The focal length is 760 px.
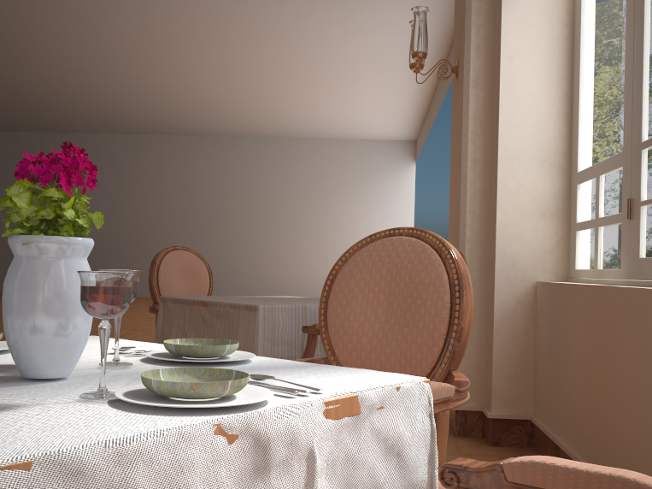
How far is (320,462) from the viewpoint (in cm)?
86

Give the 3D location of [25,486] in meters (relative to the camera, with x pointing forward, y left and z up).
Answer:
(0.57, 0.23, -0.18)

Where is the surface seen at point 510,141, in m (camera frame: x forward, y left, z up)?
(3.68, -0.90, 0.50)

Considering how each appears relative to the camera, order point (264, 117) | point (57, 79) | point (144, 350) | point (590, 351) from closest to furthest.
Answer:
1. point (144, 350)
2. point (590, 351)
3. point (57, 79)
4. point (264, 117)

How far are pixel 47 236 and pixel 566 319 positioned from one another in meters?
2.55

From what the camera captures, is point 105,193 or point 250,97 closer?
point 250,97

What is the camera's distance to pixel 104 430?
67cm

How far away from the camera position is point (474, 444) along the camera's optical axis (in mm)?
3673

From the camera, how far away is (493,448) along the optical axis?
3.59 m

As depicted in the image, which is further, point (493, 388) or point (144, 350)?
point (493, 388)

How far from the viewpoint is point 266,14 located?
31.3 feet

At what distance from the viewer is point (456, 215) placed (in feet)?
13.2

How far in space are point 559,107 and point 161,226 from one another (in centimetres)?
1576

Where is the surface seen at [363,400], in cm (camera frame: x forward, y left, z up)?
(93, -5, -19)

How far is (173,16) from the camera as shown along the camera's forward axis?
32.0ft

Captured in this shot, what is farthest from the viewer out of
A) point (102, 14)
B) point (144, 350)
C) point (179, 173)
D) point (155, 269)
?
point (179, 173)

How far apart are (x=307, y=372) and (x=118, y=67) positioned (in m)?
12.2

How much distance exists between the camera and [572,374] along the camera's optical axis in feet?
9.72

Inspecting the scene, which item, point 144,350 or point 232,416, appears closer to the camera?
point 232,416

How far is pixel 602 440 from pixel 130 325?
837 cm

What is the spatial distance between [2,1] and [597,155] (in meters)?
8.42

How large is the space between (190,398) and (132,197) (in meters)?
18.5

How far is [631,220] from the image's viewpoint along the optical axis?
2.77 meters
